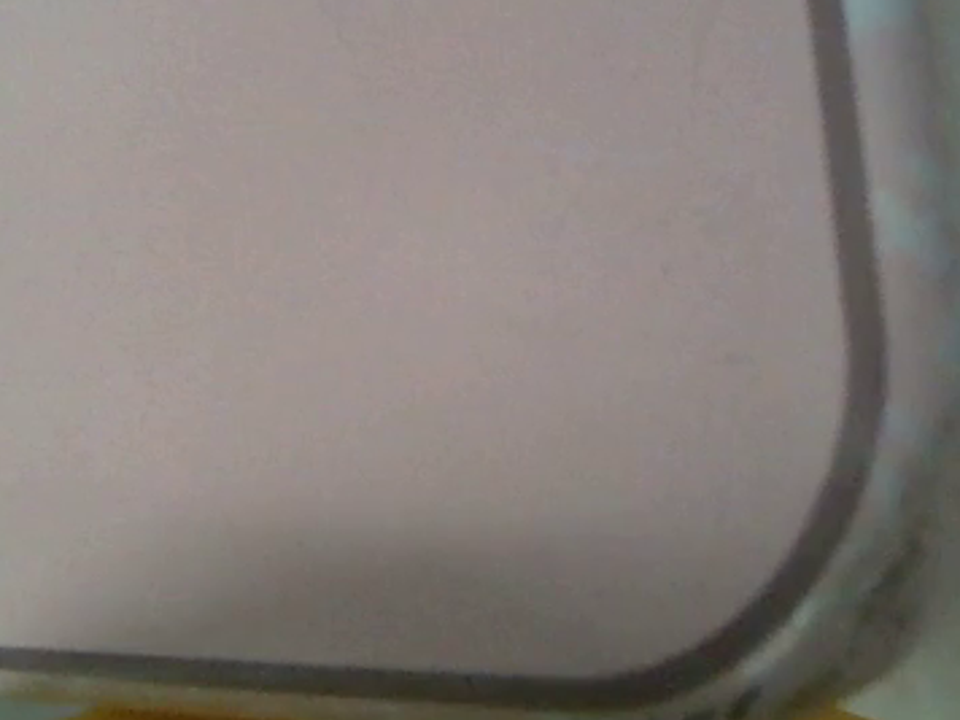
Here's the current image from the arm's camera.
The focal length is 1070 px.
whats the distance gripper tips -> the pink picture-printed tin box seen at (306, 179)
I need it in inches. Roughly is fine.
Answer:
Distance is 2 in.
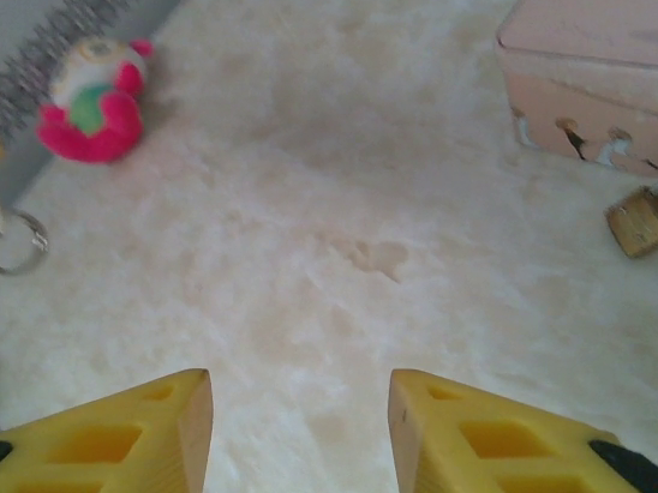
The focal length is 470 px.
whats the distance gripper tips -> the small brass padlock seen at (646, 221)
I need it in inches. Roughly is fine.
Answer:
Distance is 9 in.
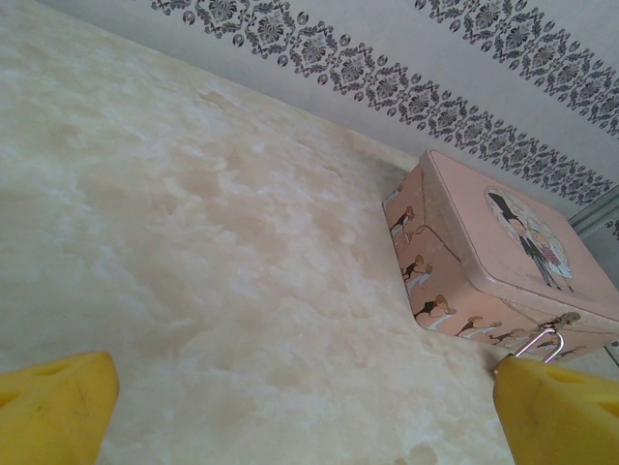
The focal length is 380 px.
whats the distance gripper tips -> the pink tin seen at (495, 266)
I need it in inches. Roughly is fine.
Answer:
Distance is 11 in.
